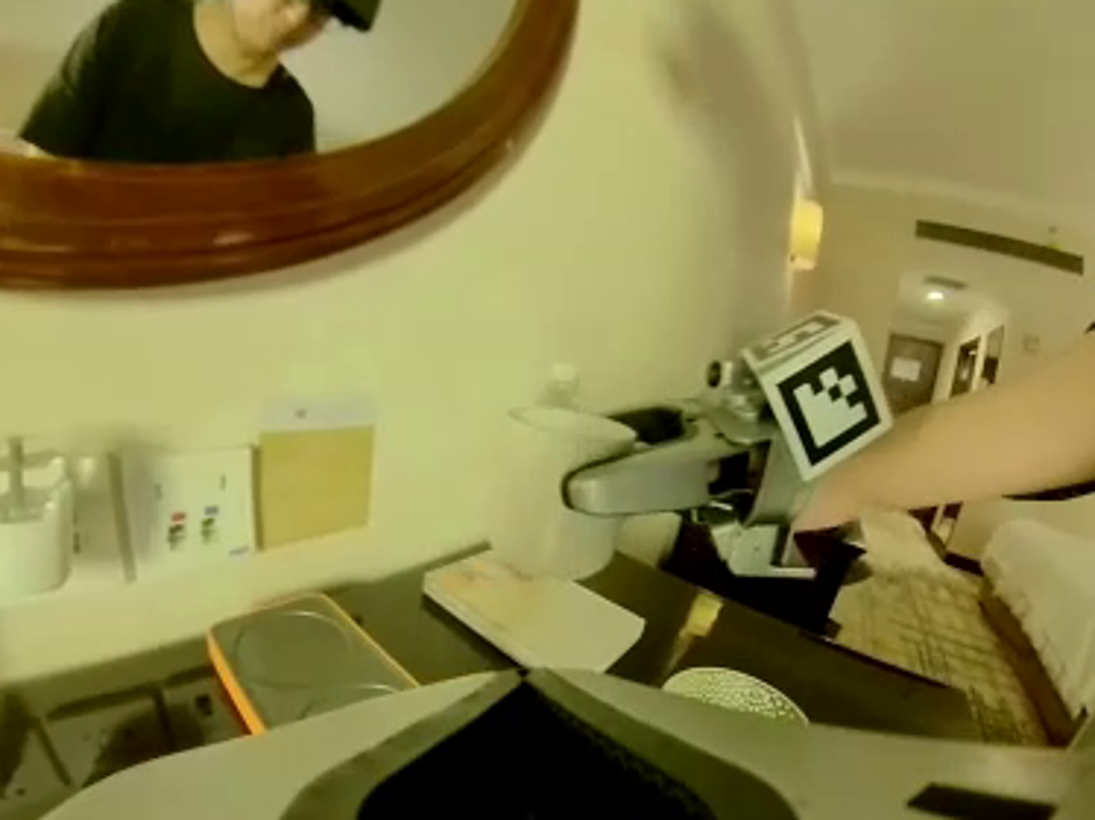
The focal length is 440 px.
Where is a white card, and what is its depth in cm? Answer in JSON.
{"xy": [534, 616], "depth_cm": 36.5}
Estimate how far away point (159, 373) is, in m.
0.230
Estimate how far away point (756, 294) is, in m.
1.435
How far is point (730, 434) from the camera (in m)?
0.221
